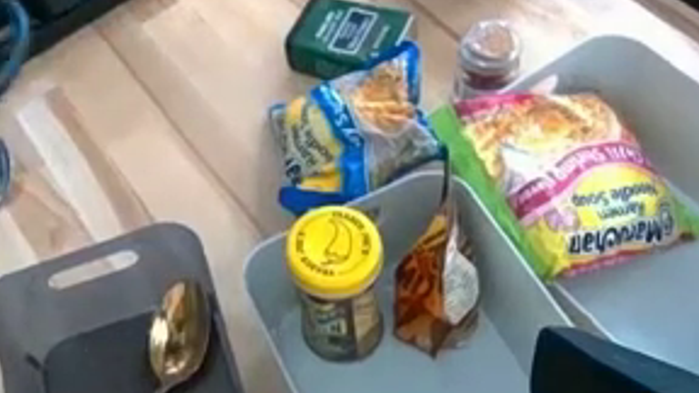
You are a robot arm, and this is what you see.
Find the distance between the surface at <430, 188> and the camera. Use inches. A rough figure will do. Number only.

18

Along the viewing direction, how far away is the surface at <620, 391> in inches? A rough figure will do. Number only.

4

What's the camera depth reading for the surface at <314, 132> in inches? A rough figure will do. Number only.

20

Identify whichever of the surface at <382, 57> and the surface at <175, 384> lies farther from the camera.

surface at <382, 57>

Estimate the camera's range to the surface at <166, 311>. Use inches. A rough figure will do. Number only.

19

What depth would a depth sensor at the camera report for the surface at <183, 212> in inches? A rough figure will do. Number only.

22

